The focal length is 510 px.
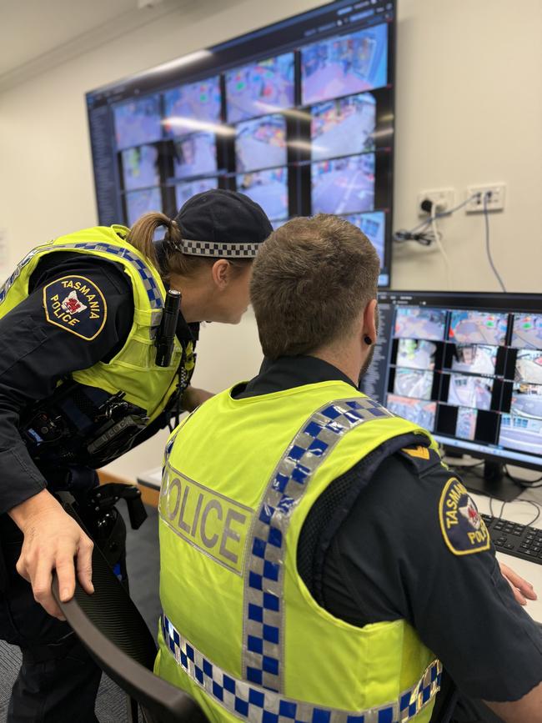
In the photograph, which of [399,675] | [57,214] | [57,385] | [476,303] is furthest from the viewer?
[57,214]

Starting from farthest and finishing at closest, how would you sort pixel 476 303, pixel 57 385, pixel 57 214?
pixel 57 214 > pixel 476 303 > pixel 57 385

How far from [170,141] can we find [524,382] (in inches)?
77.4

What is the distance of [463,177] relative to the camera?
1.74m

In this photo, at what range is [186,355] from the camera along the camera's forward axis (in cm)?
135

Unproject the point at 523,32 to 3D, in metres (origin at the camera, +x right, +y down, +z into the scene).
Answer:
(0.77, -1.01, 1.57)

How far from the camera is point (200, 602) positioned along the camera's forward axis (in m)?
0.72

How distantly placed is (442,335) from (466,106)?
819 mm

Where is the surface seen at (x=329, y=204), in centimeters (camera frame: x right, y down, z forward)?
(23, -62, 203)

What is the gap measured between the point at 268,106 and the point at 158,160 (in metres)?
0.70

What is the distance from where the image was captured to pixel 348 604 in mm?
612

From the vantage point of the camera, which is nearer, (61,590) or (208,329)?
(61,590)

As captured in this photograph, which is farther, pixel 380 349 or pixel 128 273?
pixel 380 349

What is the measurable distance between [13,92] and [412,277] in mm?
2905

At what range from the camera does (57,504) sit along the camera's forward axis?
905mm

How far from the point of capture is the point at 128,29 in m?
2.60

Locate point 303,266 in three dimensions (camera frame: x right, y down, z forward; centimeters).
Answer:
(5, -14, 75)

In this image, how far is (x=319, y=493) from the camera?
62 cm

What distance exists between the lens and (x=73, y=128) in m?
2.95

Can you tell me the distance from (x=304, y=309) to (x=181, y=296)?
1.71 ft

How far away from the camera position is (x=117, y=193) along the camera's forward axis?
2.76 m

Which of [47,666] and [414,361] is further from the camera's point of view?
[414,361]

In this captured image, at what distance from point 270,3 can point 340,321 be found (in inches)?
77.2
